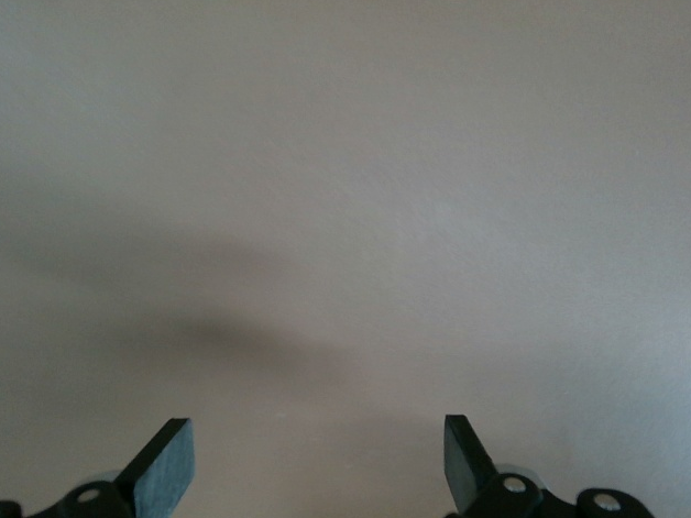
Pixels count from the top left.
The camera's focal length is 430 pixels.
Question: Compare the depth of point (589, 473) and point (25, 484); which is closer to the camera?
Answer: Point (25, 484).

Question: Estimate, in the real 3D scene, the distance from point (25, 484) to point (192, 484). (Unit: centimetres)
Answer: 10.6 cm.

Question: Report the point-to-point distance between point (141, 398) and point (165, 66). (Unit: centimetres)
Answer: 21.8 cm.

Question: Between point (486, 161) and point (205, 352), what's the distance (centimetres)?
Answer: 23.6 cm.

